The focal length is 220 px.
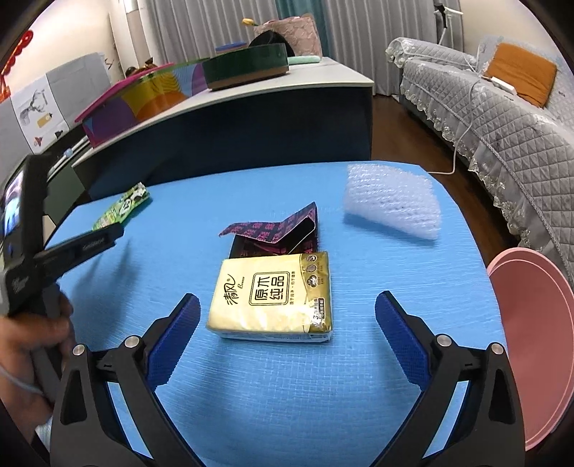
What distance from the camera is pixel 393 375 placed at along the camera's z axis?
101 millimetres

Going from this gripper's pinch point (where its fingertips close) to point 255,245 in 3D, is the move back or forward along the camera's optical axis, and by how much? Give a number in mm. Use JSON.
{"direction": "forward", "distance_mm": 41}

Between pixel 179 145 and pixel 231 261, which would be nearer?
pixel 231 261

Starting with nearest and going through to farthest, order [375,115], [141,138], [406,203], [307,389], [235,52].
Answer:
1. [307,389]
2. [406,203]
3. [235,52]
4. [141,138]
5. [375,115]

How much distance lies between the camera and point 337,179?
0.232m

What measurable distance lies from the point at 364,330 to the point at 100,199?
0.545m

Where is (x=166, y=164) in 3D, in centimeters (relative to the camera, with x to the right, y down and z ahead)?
(-18.3, -10.9, 28.8)

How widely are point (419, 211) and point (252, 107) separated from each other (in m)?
0.206

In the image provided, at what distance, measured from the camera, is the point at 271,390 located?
108 millimetres

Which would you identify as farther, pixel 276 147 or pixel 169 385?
pixel 276 147

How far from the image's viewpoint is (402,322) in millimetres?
79

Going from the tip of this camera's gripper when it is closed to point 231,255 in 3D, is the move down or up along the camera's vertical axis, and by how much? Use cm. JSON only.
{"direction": "up", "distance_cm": 2.0}

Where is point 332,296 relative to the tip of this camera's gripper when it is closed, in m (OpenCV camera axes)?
(0.030, 0.005, 0.017)

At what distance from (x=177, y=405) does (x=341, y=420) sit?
10.6cm

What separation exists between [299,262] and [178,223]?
160mm

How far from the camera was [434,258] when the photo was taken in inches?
5.84

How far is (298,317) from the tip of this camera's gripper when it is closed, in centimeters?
2.0

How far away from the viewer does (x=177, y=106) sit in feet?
0.874

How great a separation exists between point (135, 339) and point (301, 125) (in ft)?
0.822

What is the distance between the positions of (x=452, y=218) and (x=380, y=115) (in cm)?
141.4

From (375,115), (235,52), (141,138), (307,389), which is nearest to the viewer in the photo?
(307,389)

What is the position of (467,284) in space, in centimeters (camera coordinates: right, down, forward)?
(14.0, 3.8, 12.6)

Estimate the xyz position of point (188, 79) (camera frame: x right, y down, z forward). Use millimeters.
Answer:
(-185, -292, 305)

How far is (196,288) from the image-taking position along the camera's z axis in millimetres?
166

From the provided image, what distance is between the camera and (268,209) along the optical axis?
0.216m

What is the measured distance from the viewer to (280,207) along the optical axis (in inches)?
8.48

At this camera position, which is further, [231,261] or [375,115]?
[375,115]
